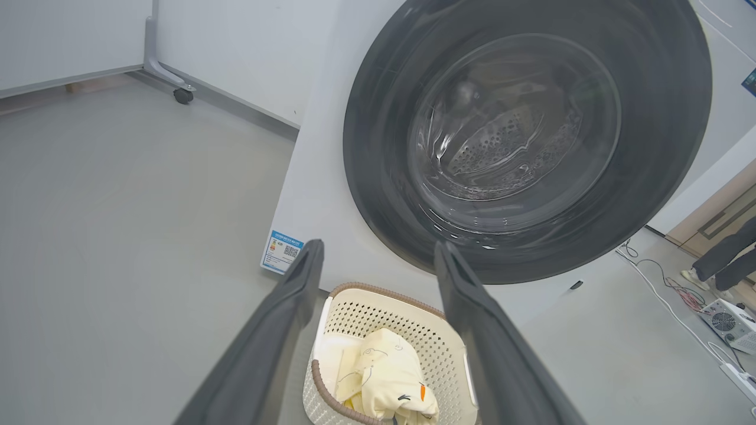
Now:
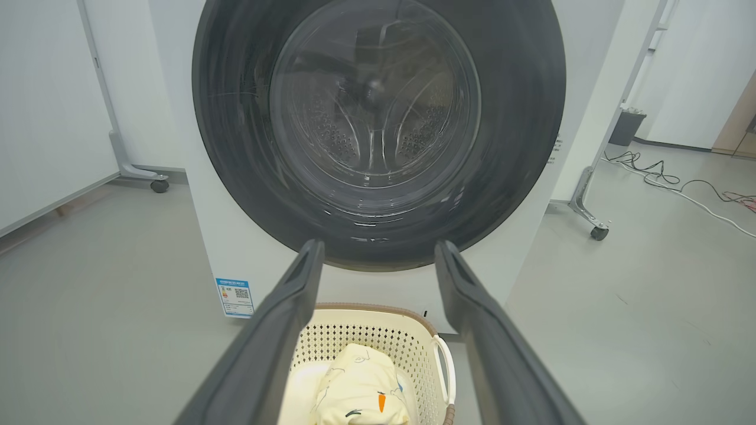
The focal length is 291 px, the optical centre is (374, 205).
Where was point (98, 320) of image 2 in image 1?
[118, 229]
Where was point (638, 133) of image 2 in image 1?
hidden
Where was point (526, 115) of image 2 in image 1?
[634, 197]
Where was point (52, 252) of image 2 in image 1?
[60, 134]
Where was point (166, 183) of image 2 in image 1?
[191, 95]
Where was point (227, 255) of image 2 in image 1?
[296, 213]
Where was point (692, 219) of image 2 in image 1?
[642, 293]
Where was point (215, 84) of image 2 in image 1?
[390, 61]
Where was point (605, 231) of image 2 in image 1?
[580, 283]
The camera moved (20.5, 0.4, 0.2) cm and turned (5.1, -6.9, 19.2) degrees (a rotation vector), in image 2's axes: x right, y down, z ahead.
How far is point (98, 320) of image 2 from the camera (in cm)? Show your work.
Match in image 1: (118, 229)
Lens distortion: too large to triangulate
Depth by eye ≈ 59.8 cm
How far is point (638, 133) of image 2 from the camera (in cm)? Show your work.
Match in image 1: hidden, so can't triangulate
Depth by eye ≈ 258.5 cm
